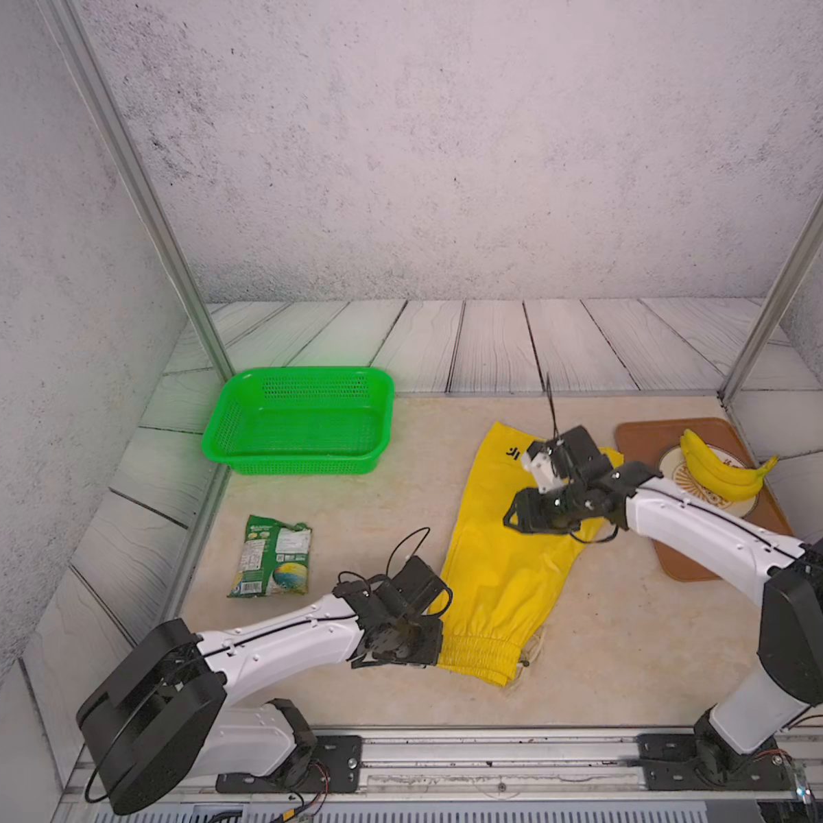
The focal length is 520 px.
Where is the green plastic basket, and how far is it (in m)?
(261, 420), 1.180 m
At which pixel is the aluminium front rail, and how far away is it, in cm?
(468, 778), 73.5 cm
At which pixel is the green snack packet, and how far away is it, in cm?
(276, 557), 93.6 cm
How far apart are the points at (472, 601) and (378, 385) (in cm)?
54.0
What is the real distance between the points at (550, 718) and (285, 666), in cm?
46.3
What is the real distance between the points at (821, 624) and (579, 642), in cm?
46.5
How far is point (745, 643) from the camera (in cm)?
86.1
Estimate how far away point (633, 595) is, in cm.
92.5
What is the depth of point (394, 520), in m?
1.023
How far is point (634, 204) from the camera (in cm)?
93.1
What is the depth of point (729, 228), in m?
0.964
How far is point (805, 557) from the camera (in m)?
0.484
